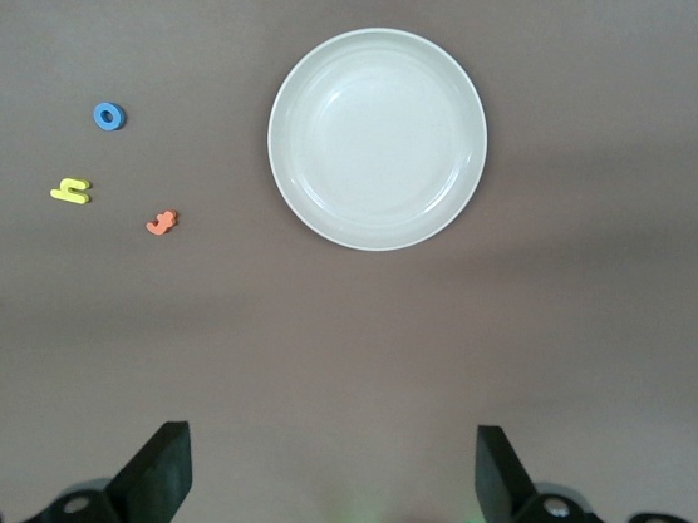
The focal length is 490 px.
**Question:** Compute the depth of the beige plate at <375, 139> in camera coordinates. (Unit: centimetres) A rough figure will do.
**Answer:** 46

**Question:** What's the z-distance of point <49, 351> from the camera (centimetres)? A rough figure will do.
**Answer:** 56

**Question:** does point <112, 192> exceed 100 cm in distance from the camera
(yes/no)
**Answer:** no

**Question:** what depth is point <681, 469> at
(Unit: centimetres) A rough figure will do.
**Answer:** 58

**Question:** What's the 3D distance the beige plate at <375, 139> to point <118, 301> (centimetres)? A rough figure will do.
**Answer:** 33

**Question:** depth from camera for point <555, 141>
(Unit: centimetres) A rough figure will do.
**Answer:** 45

